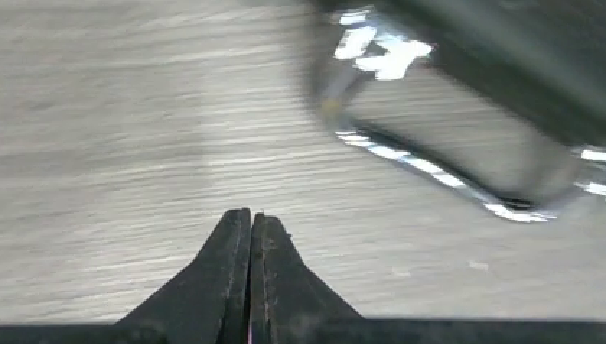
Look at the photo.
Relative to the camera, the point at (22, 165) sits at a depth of 7.7 inches.
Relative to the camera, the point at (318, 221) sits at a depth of 9.2 inches.
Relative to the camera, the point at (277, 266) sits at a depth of 4.1 inches.
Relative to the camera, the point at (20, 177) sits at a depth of 7.8 inches.
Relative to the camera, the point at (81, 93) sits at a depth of 7.8 inches.
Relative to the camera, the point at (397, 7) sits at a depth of 6.4 inches.
